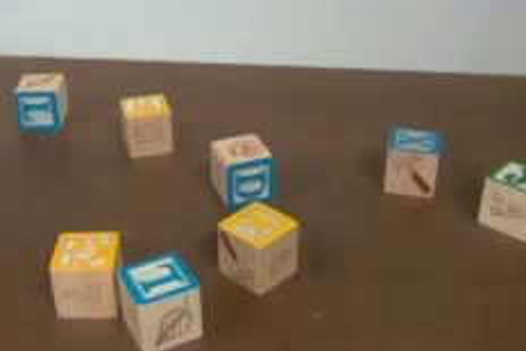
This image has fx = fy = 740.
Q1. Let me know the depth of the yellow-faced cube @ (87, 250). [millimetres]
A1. 359 mm

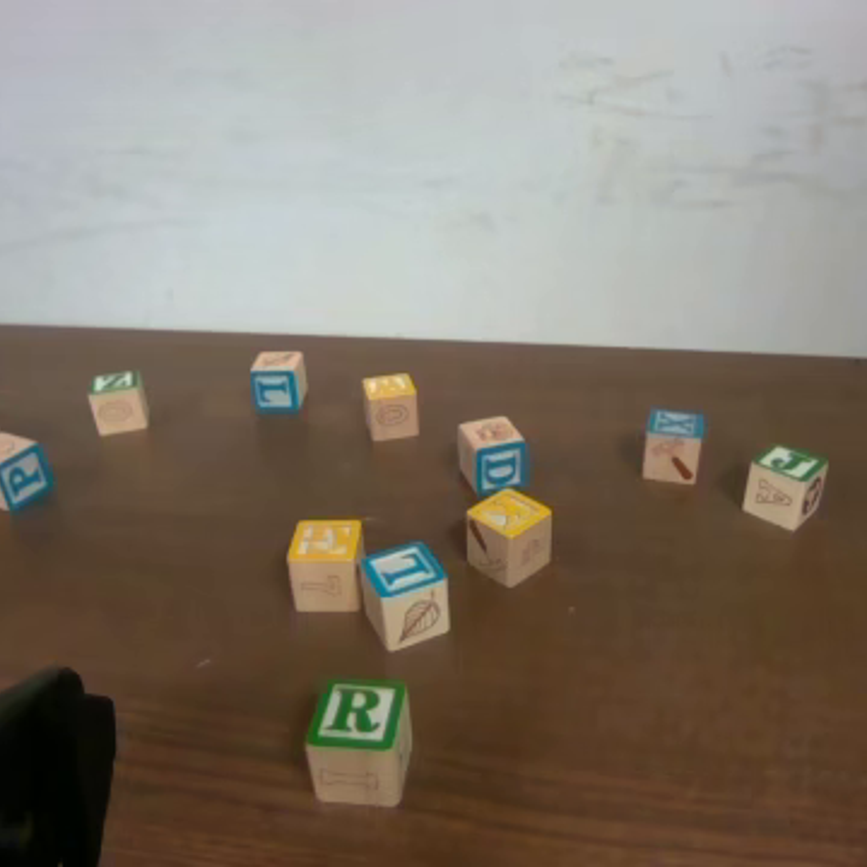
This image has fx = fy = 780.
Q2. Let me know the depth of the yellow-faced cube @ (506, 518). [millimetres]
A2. 370 mm

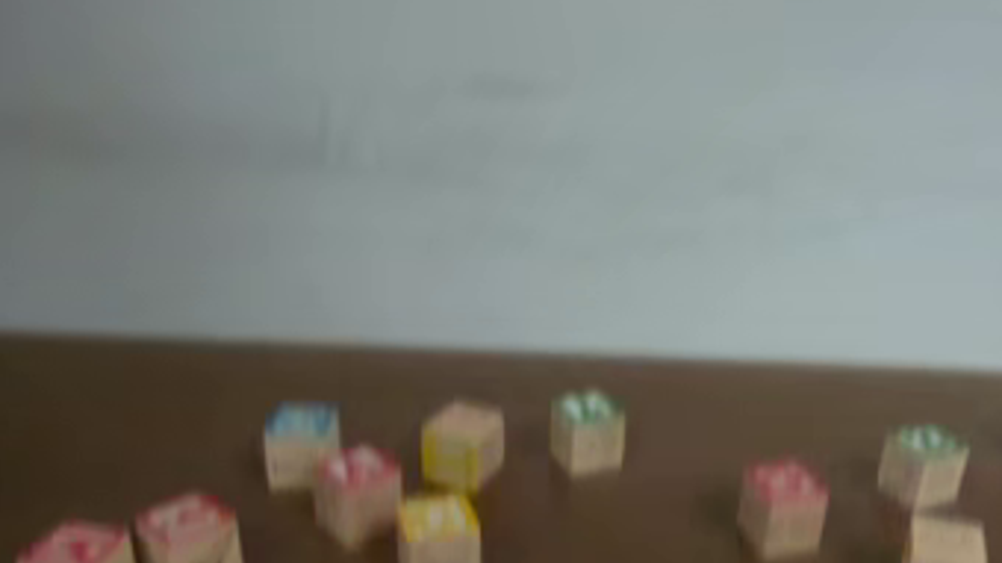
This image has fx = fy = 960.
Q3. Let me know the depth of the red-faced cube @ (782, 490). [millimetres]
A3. 438 mm

